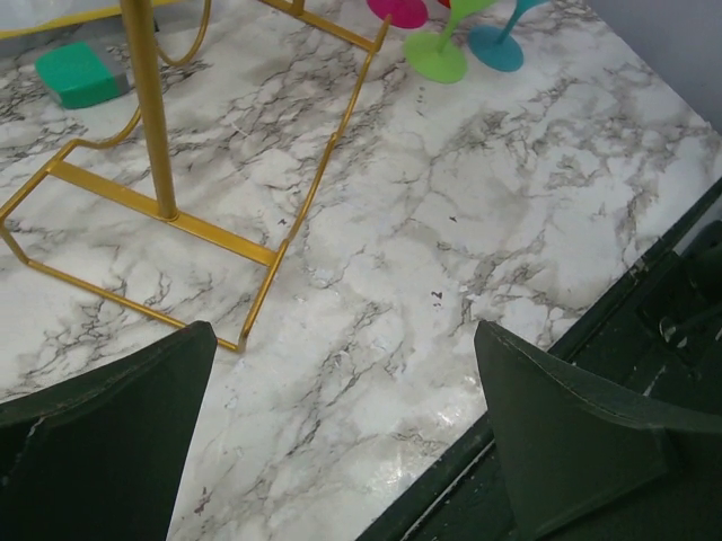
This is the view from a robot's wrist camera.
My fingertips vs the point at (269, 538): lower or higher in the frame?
Higher.
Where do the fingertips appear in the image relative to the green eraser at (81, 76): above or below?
Below.
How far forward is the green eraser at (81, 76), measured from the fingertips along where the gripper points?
9.7 inches.
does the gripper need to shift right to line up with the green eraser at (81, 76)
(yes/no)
No.
